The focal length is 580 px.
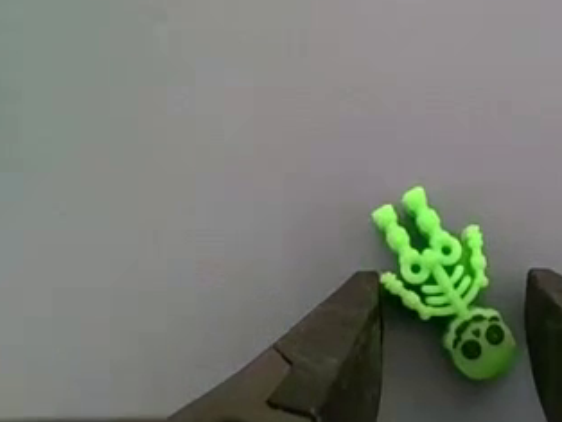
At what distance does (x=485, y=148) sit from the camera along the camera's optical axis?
10.8cm

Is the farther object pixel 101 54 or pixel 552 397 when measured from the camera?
pixel 101 54

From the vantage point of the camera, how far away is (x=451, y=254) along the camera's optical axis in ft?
0.323

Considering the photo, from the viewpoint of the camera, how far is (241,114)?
117 millimetres

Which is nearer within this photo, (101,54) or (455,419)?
(455,419)

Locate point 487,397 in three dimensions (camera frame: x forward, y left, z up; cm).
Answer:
(10.1, -3.7, -3.4)

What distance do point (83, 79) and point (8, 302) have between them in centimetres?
4.4

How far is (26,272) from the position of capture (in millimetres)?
119

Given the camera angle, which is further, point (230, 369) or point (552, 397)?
point (230, 369)

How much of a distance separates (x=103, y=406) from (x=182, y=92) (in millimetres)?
60

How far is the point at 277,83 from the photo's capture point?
0.116 meters

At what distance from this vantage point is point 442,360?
0.340 ft

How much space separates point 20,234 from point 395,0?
0.085 m

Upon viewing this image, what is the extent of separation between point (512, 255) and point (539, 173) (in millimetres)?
17

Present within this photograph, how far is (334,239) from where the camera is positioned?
11.0 cm

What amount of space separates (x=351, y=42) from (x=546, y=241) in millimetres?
55

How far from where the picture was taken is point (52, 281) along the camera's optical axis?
0.118 m

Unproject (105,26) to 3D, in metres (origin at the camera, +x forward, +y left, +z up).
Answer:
(0.124, 0.034, 0.037)

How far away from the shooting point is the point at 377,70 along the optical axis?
4.46 inches

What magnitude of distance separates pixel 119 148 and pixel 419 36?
0.062 metres

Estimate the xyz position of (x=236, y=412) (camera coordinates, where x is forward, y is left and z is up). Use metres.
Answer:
(0.060, 0.004, -0.020)
